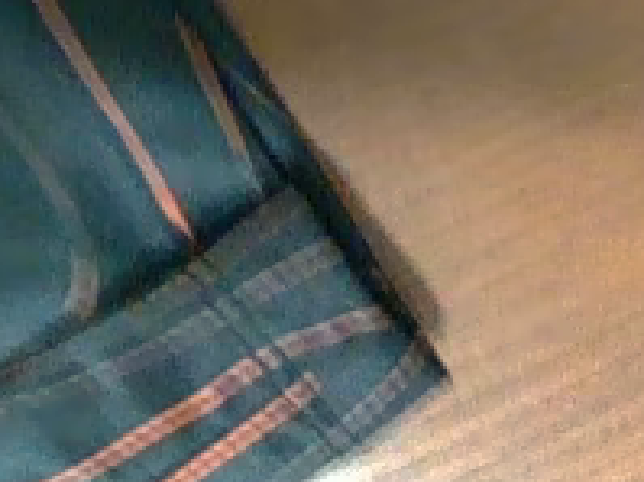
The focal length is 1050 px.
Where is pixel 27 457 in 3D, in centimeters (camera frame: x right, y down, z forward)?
(-4.4, 3.3, 15.6)

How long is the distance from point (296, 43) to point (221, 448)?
0.062 meters

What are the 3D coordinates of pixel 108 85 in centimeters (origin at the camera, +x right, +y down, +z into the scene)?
(-2.9, -2.1, 14.8)

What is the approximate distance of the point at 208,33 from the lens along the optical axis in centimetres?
14.8

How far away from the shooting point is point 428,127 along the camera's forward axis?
0.512 feet

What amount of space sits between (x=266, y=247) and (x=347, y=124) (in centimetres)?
2.1

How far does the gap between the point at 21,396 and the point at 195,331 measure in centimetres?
2.7

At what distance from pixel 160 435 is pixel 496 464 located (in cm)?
5.5

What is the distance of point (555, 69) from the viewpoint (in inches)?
6.19

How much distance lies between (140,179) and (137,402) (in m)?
0.034

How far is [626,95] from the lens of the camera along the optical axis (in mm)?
160

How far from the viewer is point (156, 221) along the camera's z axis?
152 mm

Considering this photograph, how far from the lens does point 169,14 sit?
0.482ft

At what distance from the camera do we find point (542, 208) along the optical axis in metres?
0.161

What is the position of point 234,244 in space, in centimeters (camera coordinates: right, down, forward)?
(-1.3, 0.1, 15.5)

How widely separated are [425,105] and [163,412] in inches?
2.37

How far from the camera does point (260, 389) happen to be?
0.160 metres

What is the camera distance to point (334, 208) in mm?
157
